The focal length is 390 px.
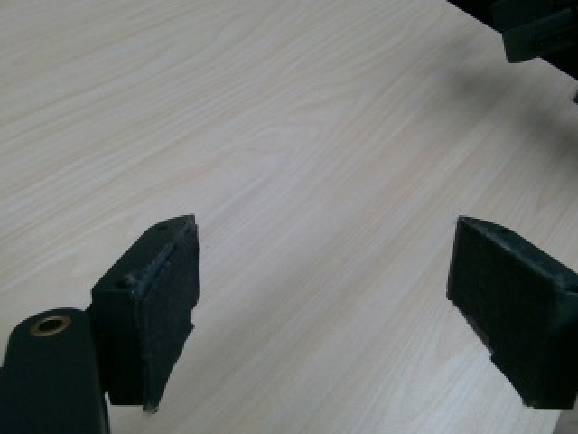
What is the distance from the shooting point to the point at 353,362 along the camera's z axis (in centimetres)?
21.6

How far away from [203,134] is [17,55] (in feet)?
0.509

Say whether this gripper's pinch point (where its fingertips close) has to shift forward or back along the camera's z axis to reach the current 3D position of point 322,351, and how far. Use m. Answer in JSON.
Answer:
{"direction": "forward", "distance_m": 0.103}

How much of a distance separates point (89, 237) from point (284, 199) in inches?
4.77

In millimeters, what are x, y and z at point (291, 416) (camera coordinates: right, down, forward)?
(1, 101, 197)

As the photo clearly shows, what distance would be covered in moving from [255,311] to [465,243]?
5.90 inches

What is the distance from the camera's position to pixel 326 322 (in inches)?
8.87

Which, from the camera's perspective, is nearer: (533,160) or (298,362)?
(298,362)

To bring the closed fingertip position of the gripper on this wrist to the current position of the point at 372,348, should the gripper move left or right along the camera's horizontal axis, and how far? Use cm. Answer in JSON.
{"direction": "right", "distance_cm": 3.7}

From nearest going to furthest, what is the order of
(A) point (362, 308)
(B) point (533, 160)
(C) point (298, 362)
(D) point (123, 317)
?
(D) point (123, 317) < (C) point (298, 362) < (A) point (362, 308) < (B) point (533, 160)

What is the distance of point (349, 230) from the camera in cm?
26.0

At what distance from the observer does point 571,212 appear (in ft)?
0.992

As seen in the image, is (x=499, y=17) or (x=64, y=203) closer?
(x=64, y=203)

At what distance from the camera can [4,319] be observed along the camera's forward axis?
198 mm

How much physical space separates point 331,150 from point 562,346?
0.781ft

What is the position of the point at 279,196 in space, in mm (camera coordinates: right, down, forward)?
(-7, -14, 265)

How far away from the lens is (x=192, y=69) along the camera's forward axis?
315 millimetres

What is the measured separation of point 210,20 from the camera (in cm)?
35.1

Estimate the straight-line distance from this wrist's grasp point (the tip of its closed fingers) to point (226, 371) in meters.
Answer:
0.123

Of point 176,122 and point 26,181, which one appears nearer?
point 26,181

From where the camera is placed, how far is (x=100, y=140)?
0.265 metres

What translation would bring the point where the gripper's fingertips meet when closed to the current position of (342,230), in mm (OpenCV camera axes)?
(25, 1, 146)

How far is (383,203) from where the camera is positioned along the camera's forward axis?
0.909ft

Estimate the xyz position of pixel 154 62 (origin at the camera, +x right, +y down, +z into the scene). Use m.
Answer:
(-0.107, -0.123, 0.313)

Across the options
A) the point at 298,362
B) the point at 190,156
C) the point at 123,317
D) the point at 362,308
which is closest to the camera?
the point at 123,317

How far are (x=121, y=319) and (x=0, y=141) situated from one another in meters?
0.250

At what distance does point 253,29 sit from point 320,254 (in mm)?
226
